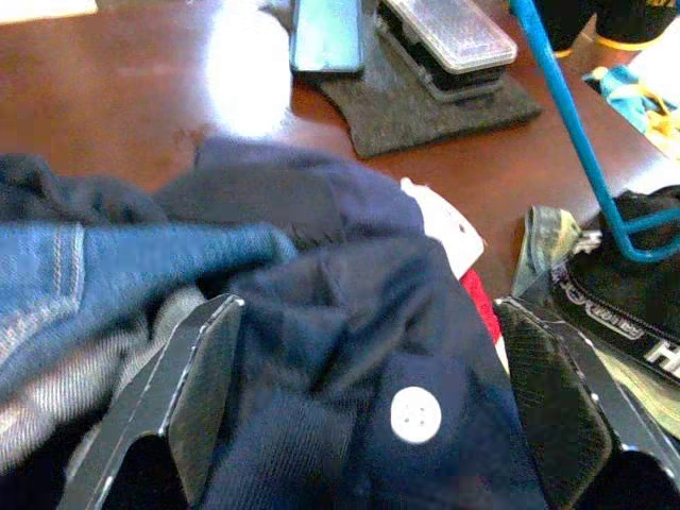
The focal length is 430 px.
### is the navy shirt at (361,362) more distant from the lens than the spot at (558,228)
no

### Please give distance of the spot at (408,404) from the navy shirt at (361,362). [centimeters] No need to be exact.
My estimate is 2 cm.

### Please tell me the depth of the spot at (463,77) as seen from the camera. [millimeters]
Estimated at 332 mm.

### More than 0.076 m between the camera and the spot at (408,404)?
yes

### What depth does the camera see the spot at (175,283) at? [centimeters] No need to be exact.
I'd estimate 12 cm.

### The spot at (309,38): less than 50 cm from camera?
yes

